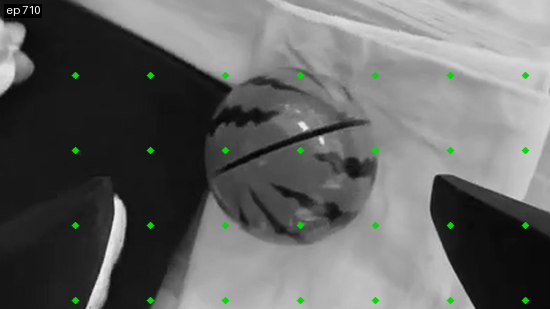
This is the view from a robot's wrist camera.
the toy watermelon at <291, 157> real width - 2.3 inches
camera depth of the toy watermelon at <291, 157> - 5.1 inches
